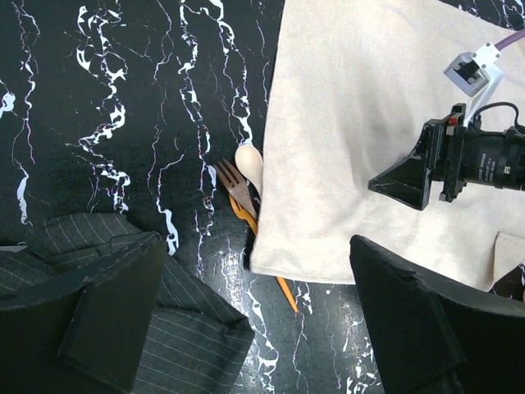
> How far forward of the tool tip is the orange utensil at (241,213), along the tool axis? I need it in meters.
0.159 m
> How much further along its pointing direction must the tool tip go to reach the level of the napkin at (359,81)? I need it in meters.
0.359 m
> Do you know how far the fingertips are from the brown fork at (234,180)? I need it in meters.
0.233 m
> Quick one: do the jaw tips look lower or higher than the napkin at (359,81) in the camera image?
lower
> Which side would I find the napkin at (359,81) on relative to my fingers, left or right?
right
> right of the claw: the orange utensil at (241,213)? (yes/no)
no
